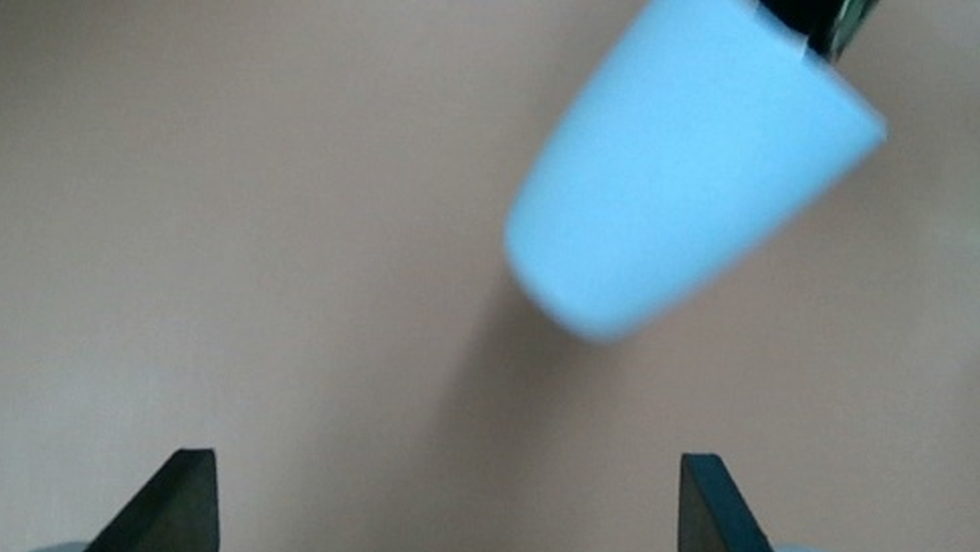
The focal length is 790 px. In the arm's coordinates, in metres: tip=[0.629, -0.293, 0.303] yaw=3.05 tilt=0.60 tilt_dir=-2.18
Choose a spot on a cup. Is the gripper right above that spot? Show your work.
Cup: pixel (686, 152)
Where the gripper would land: (309, 504)
Error right in the picture ~ 0.091 m
Error up in the picture ~ 0.103 m
Picture right, in the arm's axes = (cos(yaw), sin(yaw)) = (cos(3.05), sin(3.05)) = (-0.996, 0.091)
Picture up, in the arm's axes = (-sin(yaw), cos(yaw)) = (-0.091, -0.996)
Move = error right * picture right + error up * picture up = 0.091 * (-0.996, 0.091) + 0.103 * (-0.091, -0.996) = (-0.100, -0.094) m
Goal = tip + move = (0.629, -0.293) + (-0.100, -0.094) = (0.529, -0.387) m
Distance to move = sqrt((-0.100)**2 + (-0.094)**2) = 0.137 m
Lined up (within 0.02 m)? 0.137 >= 0.02, so no
